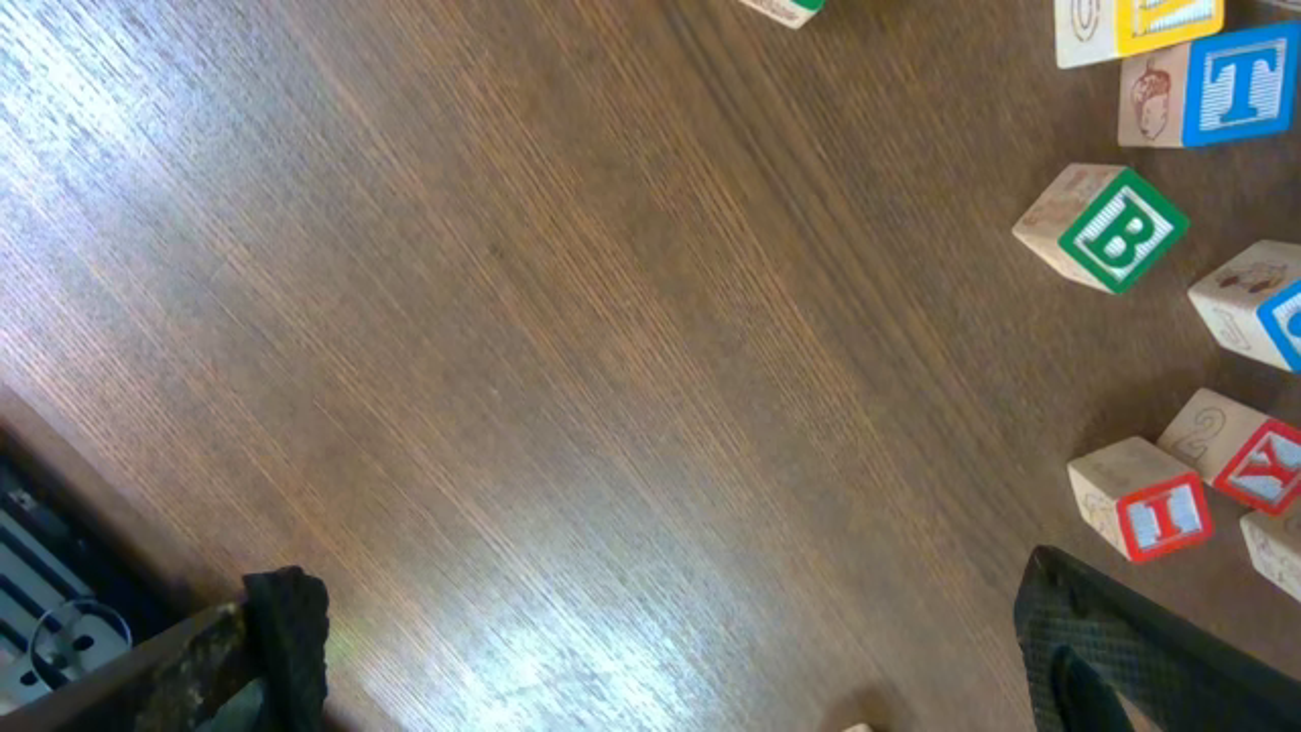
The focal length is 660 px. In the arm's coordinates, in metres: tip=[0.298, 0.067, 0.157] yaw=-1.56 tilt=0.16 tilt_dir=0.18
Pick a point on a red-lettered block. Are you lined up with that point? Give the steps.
Red-lettered block: at (1257, 478)
Going straight down, the gripper lands at: (661, 325)
Offset right in the picture ≈ 0.217 m
Offset up in the picture ≈ -0.045 m
Picture right, in the arm's axes = (cos(yaw), sin(yaw)) = (cos(-1.56), sin(-1.56)) = (0.011, -1.000)
Picture up, in the arm's axes = (-sin(yaw), cos(yaw)) = (1.000, 0.011)
Move = offset right · picture right + offset up · picture up = 0.217 · (0.011, -1.000) + (-0.045) · (1.000, 0.011) = (-0.043, -0.217) m
Target = tip + move = (0.298, 0.067) + (-0.043, -0.217) = (0.255, -0.150) m
Distance to move = √((-0.043)² + (-0.217)²) = 0.221 m
Lined up (within 0.02 m)? 0.221 ≥ 0.02, so no
